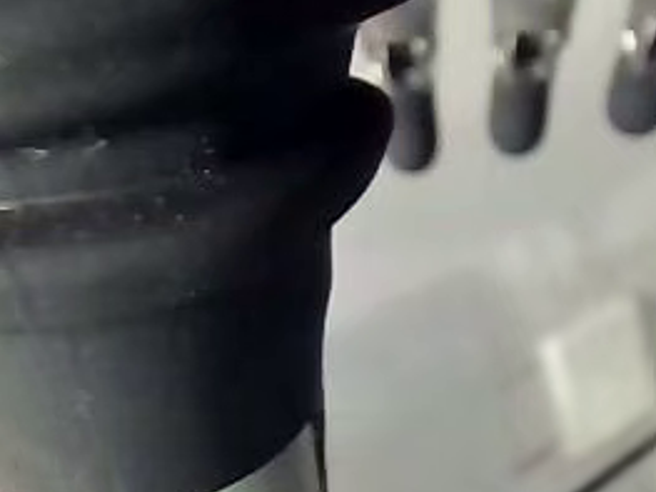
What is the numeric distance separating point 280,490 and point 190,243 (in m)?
0.032

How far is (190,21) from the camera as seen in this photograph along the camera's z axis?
0.054 meters

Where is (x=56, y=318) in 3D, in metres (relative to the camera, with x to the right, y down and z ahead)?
(-0.020, 0.005, 0.061)

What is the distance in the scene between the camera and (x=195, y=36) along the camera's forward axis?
0.055 metres

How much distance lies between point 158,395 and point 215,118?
0.079 ft

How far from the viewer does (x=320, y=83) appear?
0.066 m

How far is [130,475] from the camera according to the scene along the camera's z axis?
0.231ft

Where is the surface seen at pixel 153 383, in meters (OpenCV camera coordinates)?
(-0.014, 0.011, 0.066)

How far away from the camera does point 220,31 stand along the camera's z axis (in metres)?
0.056

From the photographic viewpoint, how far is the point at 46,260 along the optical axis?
0.192 feet

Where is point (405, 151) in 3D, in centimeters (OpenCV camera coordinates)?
(1.7, -2.1, 16.6)

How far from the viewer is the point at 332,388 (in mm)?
370

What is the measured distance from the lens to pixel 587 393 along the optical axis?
42.4 cm

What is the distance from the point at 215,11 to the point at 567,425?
41.5 cm

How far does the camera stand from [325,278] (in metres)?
0.076
